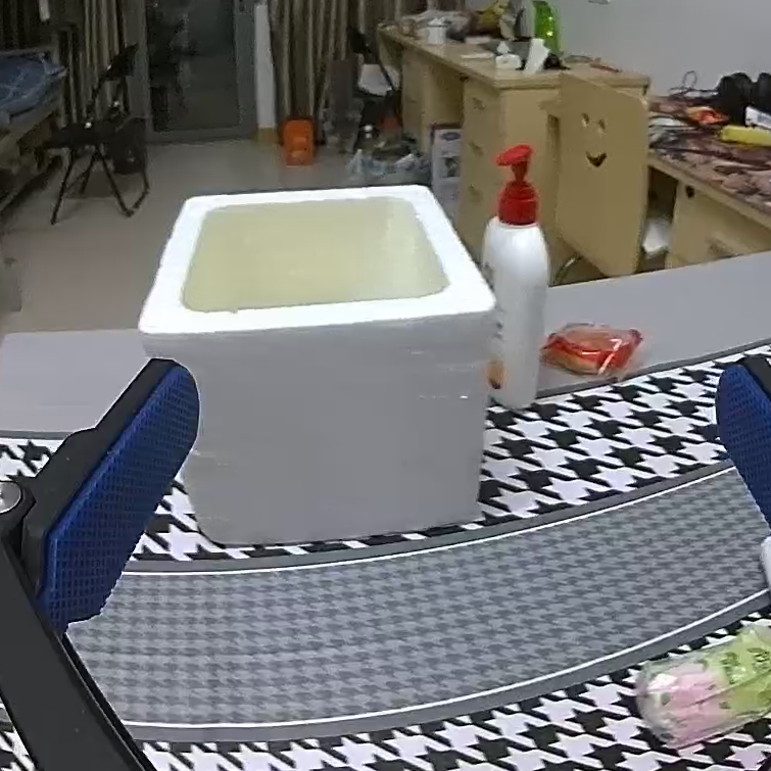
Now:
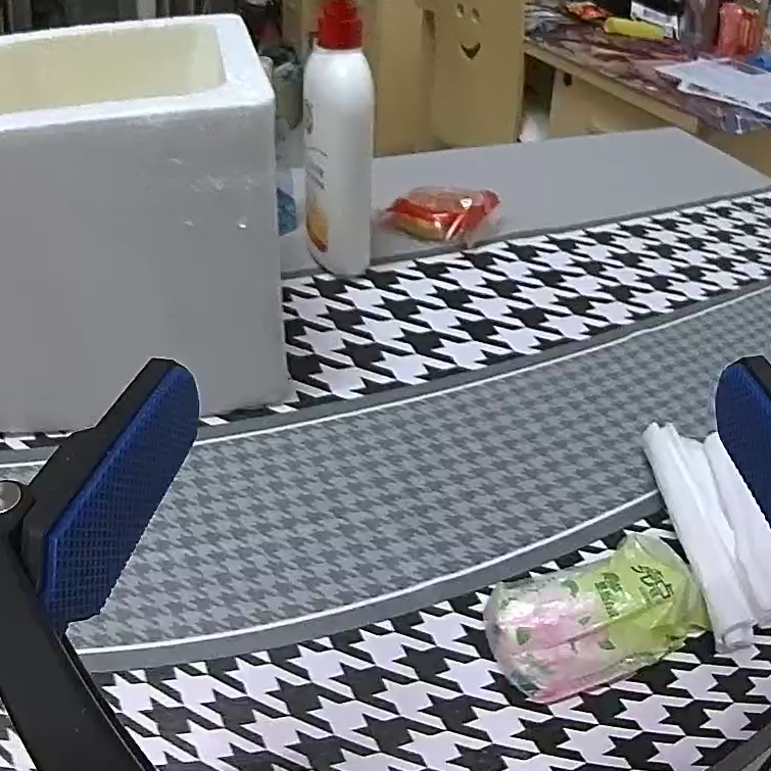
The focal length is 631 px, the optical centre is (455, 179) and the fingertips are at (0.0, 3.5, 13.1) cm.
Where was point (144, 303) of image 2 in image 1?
[368, 451]
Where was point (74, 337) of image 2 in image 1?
[310, 476]
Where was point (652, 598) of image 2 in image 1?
[760, 671]
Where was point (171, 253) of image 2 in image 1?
[403, 417]
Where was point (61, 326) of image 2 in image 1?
[302, 468]
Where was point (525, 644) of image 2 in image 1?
[666, 705]
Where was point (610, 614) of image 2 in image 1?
[729, 683]
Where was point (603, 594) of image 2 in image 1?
[725, 668]
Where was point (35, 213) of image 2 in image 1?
[296, 390]
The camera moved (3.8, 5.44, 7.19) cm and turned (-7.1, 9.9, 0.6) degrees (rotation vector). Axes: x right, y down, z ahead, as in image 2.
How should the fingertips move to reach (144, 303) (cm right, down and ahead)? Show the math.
Match in image 1: (368, 451)
Lens distortion: too large to triangulate
Estimated depth ≈ 24.3 cm
Right of the camera ≈ -13.3 cm
Down from the camera ≈ 5.3 cm
Offset = (right, down, depth) - fingertips = (-13.3, 5.3, 24.3) - (0.0, 3.5, 13.1) = (-13.3, 1.8, 11.2) cm
Between the fingers? no
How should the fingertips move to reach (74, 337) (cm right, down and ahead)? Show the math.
Match in image 1: (310, 476)
Lens distortion: too large to triangulate
Estimated depth ≈ 23.5 cm
Right of the camera ≈ -16.8 cm
Down from the camera ≈ 7.0 cm
Offset = (right, down, depth) - fingertips = (-16.8, 7.0, 23.5) - (0.0, 3.5, 13.1) = (-16.8, 3.5, 10.4) cm
Between the fingers? no
